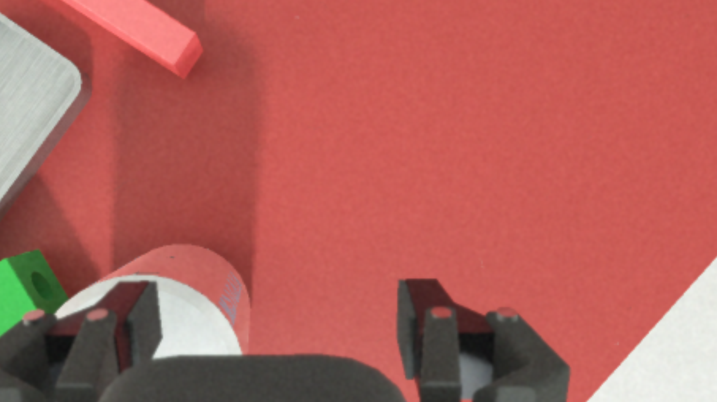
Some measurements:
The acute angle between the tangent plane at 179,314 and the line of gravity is 90 degrees.
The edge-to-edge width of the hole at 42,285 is 0.017 metres.
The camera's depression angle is 80 degrees.
